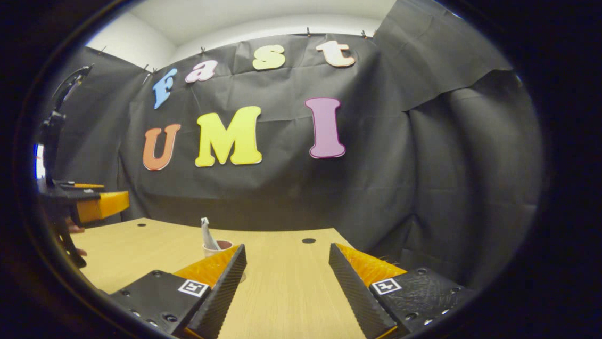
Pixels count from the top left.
- point (174, 98) camera depth: 83.5 cm
- point (409, 255) observed depth: 59.6 cm
- point (241, 111) vs point (392, 253) closest: point (392, 253)
- point (165, 244) camera distance: 45.6 cm
